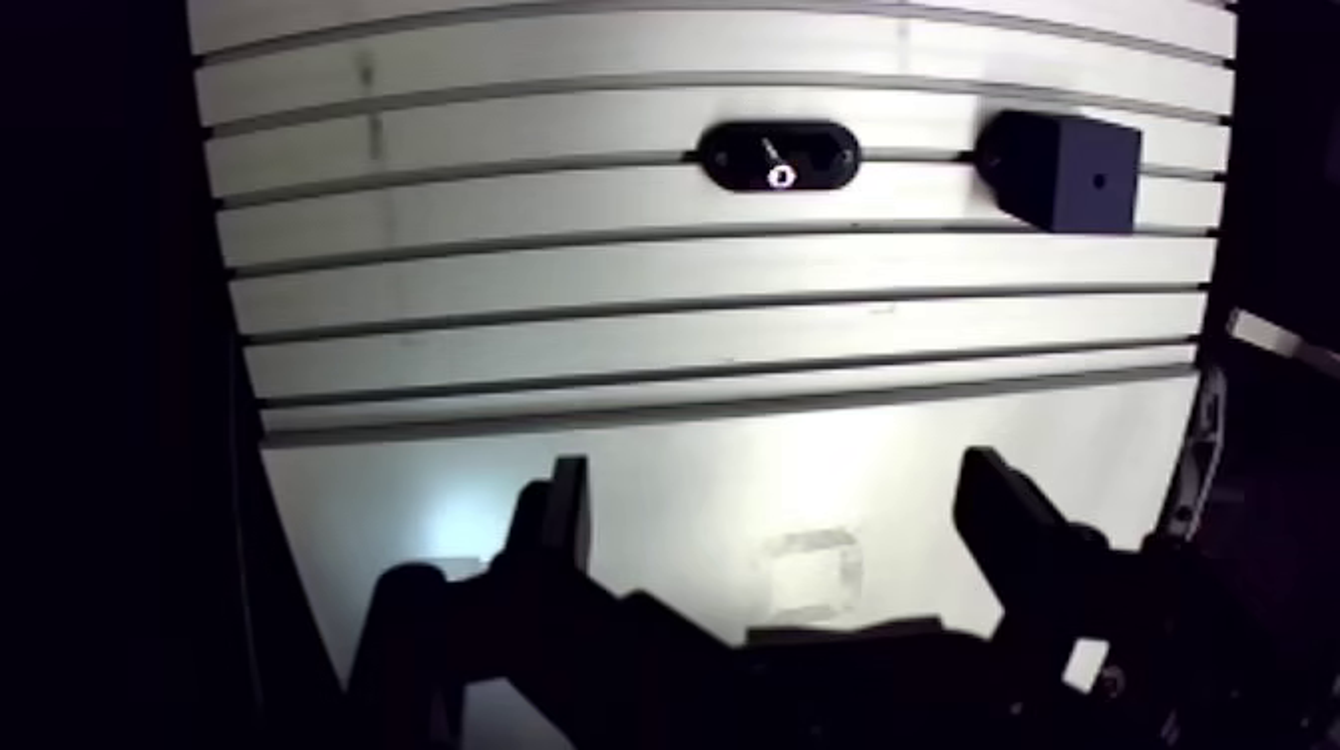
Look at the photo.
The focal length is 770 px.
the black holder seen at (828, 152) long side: 116 mm
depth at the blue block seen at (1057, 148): 417 mm
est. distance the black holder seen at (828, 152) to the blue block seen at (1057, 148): 151 mm
